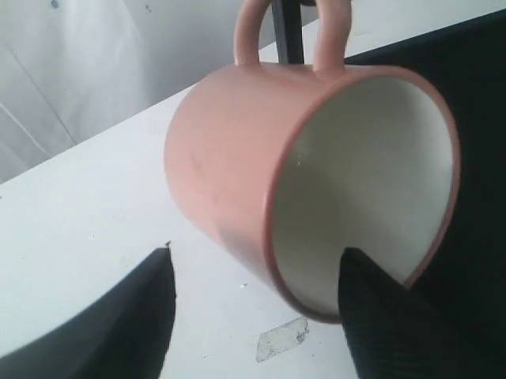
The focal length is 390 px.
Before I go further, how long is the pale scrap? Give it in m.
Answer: 0.048 m.
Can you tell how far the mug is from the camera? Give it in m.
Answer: 0.116 m.
